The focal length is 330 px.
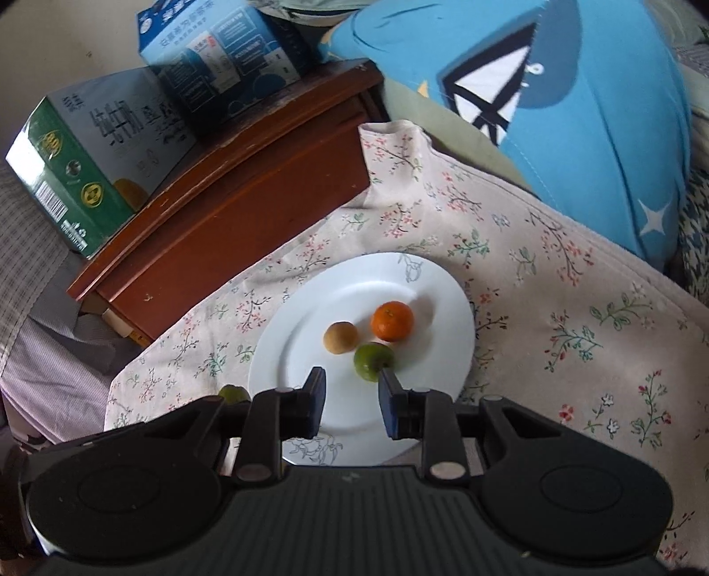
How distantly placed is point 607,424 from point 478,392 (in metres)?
0.09

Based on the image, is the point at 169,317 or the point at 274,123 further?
the point at 169,317

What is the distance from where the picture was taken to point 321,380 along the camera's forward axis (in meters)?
0.13

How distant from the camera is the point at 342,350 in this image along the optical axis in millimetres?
272

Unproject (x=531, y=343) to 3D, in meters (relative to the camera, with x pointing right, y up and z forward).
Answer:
(0.129, -0.032, 0.208)

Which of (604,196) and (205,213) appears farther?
(205,213)

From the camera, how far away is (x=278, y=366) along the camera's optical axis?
302mm

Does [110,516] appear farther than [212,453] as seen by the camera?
No

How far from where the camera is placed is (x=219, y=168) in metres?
0.32

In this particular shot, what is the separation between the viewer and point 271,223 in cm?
39.9

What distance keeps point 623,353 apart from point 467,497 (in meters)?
0.19

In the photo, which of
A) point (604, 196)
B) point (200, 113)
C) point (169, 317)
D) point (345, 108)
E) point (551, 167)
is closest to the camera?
point (604, 196)

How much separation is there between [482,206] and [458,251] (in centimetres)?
5.7

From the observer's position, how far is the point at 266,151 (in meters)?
0.34

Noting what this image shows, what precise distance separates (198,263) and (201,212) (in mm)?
76

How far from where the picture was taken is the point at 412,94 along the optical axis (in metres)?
0.26

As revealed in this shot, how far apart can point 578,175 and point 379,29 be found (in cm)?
21.3

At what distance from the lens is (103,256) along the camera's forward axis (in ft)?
1.08

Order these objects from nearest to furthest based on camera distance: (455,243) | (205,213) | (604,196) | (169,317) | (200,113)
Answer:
1. (604,196)
2. (455,243)
3. (205,213)
4. (169,317)
5. (200,113)

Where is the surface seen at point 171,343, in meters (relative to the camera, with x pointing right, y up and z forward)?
(-0.259, -0.066, 0.427)

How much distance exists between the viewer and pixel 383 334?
0.25 m

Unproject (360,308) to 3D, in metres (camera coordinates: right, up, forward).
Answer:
(0.010, -0.009, 0.306)

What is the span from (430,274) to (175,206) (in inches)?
11.23
